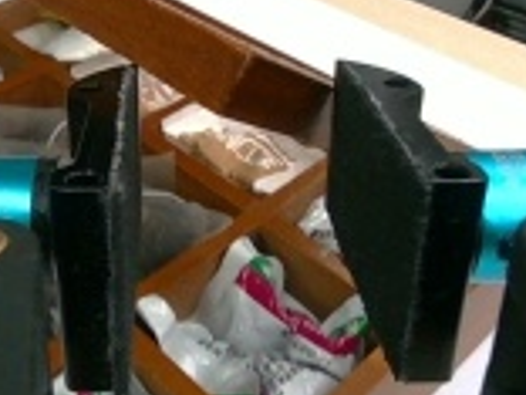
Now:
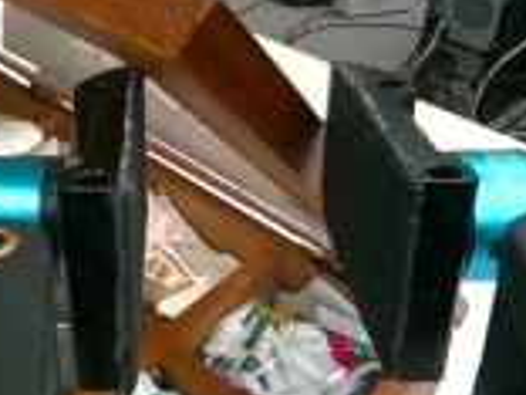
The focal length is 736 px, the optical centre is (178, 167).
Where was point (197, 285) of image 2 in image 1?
[290, 168]
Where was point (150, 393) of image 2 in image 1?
[253, 255]
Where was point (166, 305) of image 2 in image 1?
[263, 183]
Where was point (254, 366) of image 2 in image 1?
hidden
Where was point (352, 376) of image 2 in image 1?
hidden
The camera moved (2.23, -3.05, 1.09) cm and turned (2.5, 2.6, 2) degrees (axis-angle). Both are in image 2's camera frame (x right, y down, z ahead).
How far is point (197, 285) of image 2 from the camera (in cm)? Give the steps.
Match in image 1: (290, 168)
Lens distortion: small
With the camera's turn undone = (290, 168) rotated by (-2.5, -2.6, -2) degrees = (257, 197)
Parallax in y = 197 - 285 = -88 px
Pixels from centre = 197 - 167 = 30 px
Depth = (focal length × move down - pixels from centre × move ahead) / parallax = (736 × (-3.05) - 30 × 1.09) / (-88) = (-2244.8 - 32.7) / (-88) = -2277.5 / (-88) = 25.9 cm
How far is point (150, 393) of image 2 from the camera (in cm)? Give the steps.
Match in image 1: (253, 255)
Lens distortion: small
With the camera's turn undone = (253, 255) rotated by (-2.5, -2.6, -2) degrees = (223, 285)
Parallax in y = 285 - 393 = -108 px
Pixels from centre = 285 - 167 = 118 px
Depth = (focal length × move down - pixels from centre × move ahead) / parallax = (736 × (-3.05) - 118 × 1.09) / (-108) = (-2244.8 - 128.62) / (-108) = -2373.42 / (-108) = 22.0 cm
